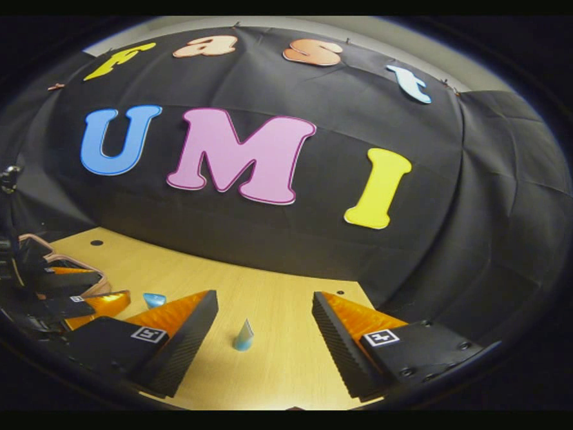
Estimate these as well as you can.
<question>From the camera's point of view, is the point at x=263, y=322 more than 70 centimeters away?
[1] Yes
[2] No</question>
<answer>2</answer>
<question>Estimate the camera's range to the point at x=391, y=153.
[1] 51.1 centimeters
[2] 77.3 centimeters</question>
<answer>1</answer>
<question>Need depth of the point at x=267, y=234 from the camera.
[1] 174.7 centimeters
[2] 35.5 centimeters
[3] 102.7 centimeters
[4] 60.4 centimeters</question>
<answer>4</answer>
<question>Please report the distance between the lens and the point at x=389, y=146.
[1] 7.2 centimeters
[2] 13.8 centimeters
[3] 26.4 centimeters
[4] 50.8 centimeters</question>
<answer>4</answer>
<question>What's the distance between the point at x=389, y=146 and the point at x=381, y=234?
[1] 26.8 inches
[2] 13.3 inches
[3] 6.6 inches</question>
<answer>2</answer>
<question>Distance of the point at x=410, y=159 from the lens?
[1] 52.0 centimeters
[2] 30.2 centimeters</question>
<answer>1</answer>
